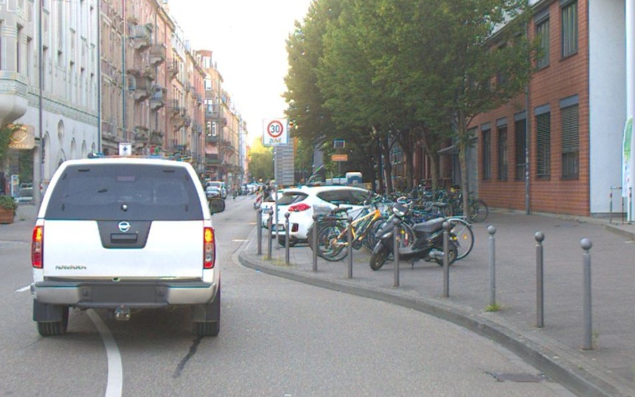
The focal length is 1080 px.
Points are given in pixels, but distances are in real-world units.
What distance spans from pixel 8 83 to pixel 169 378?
3319 cm

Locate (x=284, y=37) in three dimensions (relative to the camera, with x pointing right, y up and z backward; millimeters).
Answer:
(-1902, 8688, -61345)

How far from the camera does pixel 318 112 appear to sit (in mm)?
60084

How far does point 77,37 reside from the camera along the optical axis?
56161mm

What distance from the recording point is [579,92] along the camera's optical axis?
1335 inches

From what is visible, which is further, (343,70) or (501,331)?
(343,70)

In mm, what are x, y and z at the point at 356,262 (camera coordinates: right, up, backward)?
(697, -1114, -19670)

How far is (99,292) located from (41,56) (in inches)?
1568

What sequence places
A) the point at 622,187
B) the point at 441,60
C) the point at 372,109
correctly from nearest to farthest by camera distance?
the point at 622,187 < the point at 441,60 < the point at 372,109

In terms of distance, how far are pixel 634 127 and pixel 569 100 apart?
18.8ft

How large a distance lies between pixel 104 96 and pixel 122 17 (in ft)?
34.4

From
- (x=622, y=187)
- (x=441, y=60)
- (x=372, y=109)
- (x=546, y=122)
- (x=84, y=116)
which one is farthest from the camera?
(x=84, y=116)

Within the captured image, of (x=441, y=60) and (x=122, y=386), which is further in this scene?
(x=441, y=60)

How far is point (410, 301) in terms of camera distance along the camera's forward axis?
14.5 metres

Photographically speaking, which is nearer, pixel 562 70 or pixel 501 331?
pixel 501 331

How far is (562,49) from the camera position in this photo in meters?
36.3

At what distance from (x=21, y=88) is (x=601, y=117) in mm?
21457

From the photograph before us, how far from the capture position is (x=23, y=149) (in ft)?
134

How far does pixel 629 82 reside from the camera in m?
29.6

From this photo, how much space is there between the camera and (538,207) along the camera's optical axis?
130 feet

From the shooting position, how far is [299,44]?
5938cm

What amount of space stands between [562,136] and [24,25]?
68.2 ft

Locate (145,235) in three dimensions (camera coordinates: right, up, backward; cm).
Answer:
(-158, -32, -989)
